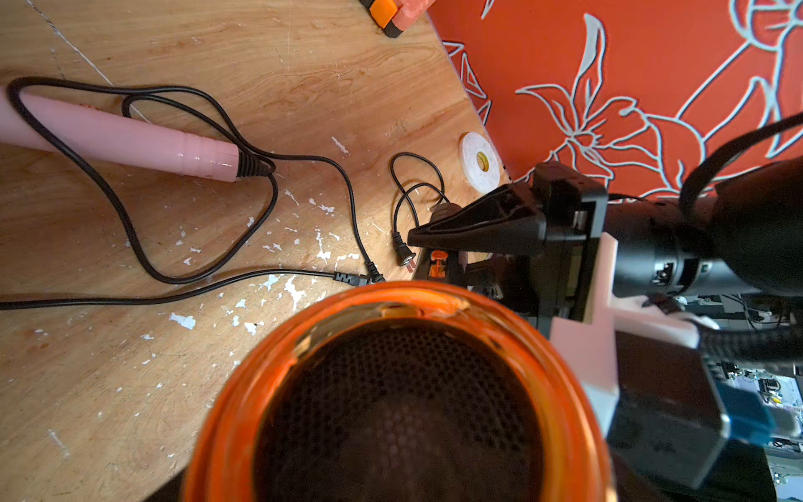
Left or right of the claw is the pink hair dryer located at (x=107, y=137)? left
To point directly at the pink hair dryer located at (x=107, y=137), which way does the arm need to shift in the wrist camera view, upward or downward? up
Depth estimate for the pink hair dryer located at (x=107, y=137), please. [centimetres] 20.1
